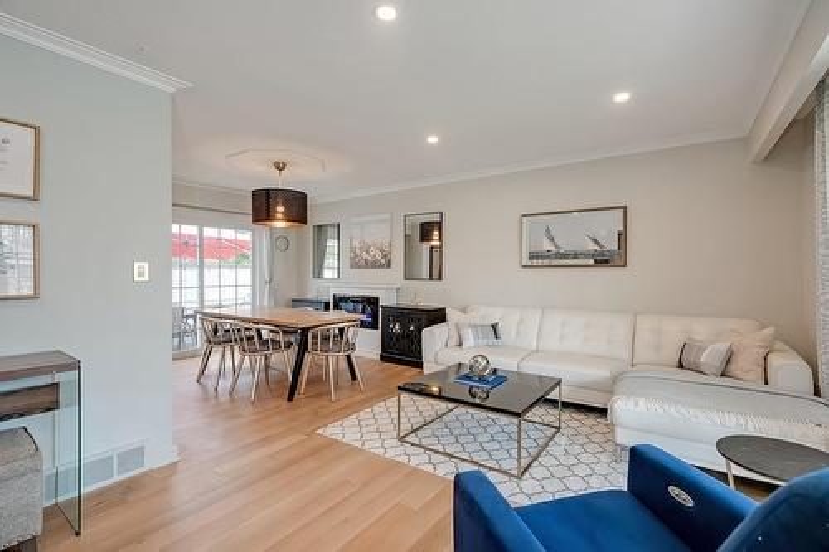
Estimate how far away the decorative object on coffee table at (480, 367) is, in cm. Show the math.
Edge pixels: (467, 369), (494, 369)
Real size ≈ 21.1 cm
Size in pixels = 494 - 467 = 27 px
Focal length ≈ 400 px
Depth = focal length * real size / size in pixels = 400 * 21.1 / 27 = 312.6 cm
